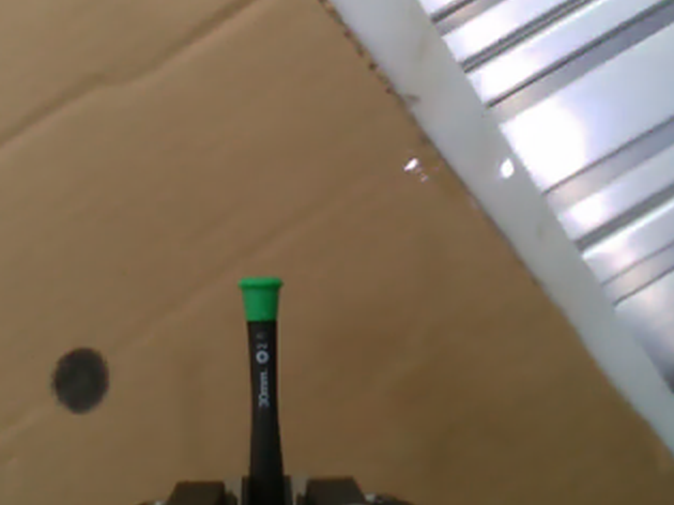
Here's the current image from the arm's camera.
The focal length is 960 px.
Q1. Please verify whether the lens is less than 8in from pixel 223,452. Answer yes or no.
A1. No.

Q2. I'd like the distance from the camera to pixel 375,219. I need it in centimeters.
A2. 35.4cm.

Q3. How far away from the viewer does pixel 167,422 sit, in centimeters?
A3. 34.6cm.

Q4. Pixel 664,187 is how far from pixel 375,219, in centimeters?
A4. 11.0cm.

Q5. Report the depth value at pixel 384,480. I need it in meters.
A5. 0.348m.

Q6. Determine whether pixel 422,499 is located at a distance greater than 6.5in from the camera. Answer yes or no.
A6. Yes.

